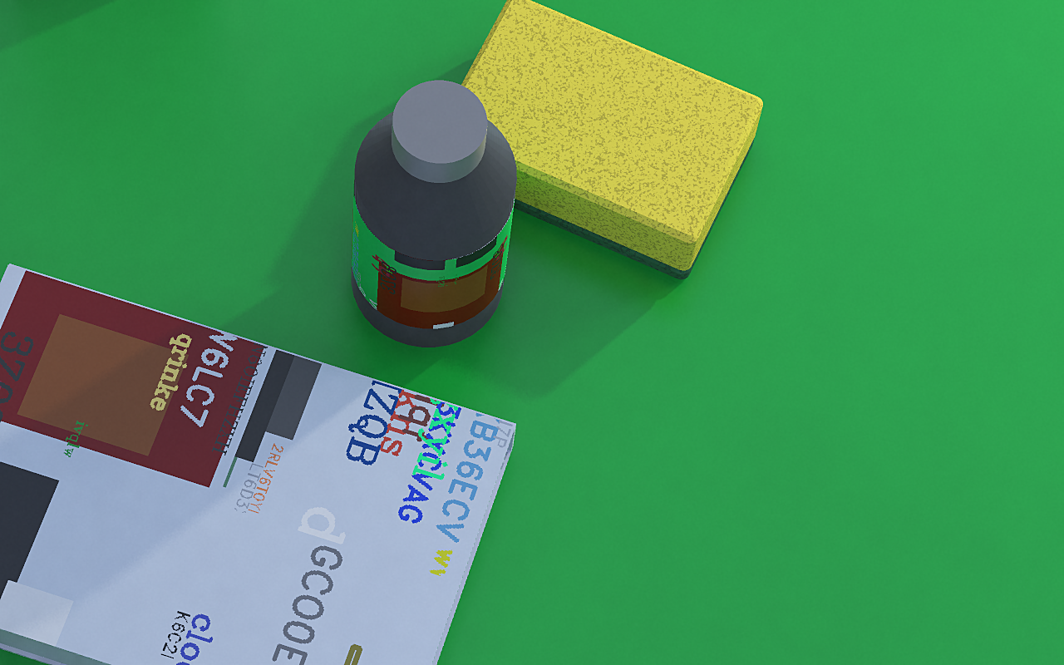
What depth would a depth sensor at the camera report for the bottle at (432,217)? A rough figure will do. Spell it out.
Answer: One thousand sixty-six millimetres.
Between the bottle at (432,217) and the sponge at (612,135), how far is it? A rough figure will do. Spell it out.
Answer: One hundred four millimetres.
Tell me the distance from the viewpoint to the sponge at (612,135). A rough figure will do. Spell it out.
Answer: One thousand one hundred forty-six millimetres.
